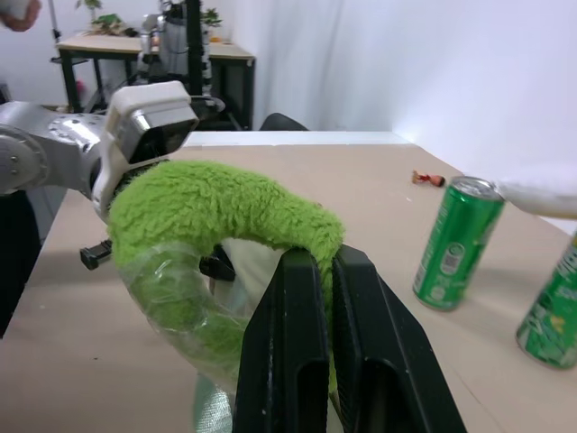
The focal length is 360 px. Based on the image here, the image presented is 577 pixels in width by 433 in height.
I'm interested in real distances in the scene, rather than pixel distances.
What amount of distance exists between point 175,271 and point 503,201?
0.341 metres

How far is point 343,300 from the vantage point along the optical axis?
71mm

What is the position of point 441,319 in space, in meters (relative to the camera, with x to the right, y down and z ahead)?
(0.165, 0.108, 0.372)

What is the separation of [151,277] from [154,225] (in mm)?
13

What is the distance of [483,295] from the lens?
414mm

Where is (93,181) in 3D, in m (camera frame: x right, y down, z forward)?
(-0.142, -0.026, 0.262)

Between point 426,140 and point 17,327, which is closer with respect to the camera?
point 17,327

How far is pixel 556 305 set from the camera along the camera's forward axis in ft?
1.029

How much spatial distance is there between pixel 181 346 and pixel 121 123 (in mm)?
153

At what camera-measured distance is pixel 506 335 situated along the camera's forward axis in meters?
0.361

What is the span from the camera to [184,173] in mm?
96

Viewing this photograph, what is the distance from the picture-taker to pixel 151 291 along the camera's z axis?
0.303 feet

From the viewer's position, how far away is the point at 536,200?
1.006 ft

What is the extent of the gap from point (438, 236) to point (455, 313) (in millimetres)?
89

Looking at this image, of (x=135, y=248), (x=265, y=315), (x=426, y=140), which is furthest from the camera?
(x=426, y=140)

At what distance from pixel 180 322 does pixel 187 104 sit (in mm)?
164

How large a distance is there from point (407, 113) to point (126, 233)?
3.028 ft

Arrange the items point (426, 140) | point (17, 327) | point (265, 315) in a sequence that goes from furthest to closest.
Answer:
point (426, 140) > point (17, 327) > point (265, 315)

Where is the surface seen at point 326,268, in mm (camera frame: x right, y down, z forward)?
(10, 12, 84)

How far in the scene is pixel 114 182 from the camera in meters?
0.235

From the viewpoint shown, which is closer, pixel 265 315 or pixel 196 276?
pixel 265 315

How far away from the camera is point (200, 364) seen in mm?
100

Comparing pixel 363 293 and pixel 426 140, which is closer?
pixel 363 293
